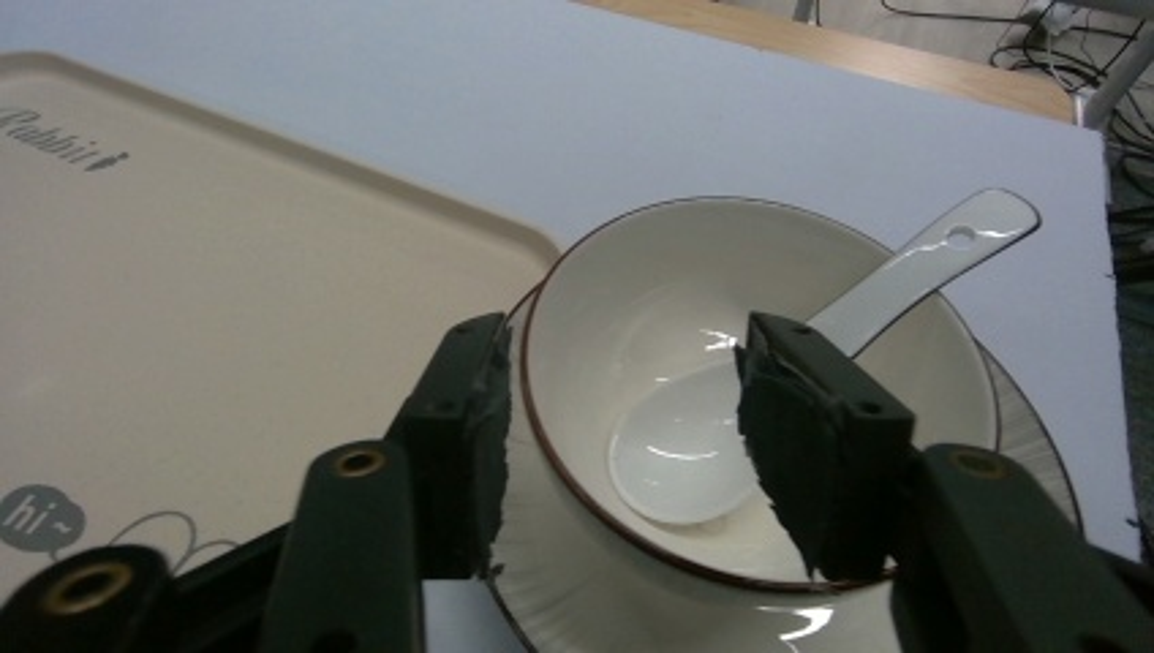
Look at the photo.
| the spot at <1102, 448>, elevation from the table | 0 in |
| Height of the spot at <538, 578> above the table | 1 in |
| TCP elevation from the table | 4 in |
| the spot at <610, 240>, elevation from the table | 3 in |
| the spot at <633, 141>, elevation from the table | 0 in |
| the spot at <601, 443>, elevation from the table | 1 in |
